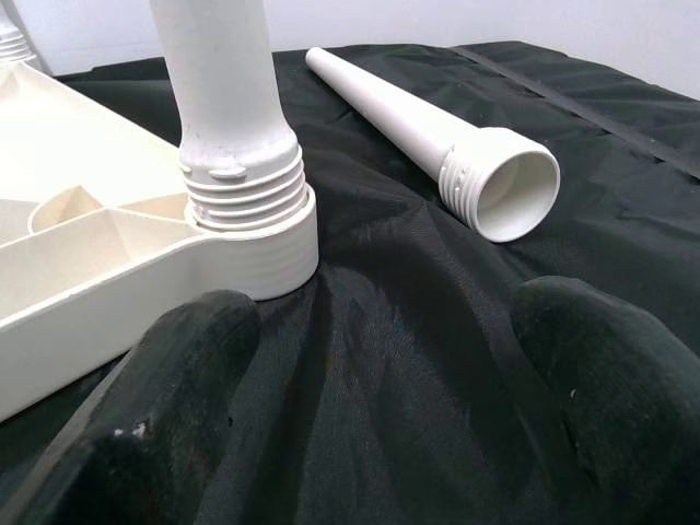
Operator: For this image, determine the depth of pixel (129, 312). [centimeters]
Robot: 15.2 cm.
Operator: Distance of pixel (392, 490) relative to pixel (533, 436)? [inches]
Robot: 1.7 in.
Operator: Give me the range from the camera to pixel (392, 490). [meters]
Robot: 0.115 m.
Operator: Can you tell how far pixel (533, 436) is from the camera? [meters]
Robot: 0.123 m.
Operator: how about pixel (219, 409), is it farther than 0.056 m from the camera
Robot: Yep.
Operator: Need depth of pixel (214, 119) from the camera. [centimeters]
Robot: 14.9 cm.
